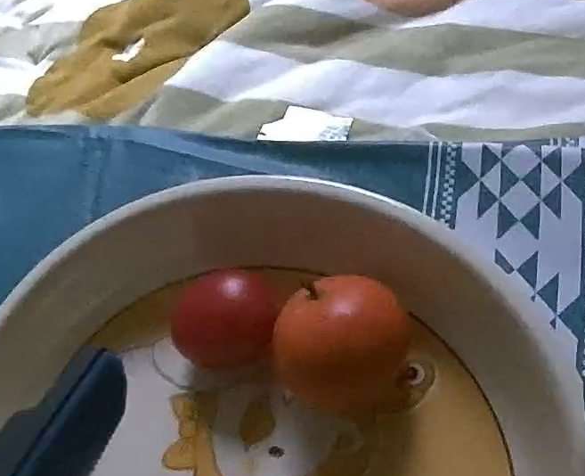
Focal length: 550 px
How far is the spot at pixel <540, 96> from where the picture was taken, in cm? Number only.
42.8
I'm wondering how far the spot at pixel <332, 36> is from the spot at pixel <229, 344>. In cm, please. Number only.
45.8
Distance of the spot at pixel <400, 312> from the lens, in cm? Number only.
14.5
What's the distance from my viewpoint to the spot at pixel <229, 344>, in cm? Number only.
16.0
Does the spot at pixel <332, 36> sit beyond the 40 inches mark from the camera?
no
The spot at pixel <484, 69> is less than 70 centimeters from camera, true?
yes
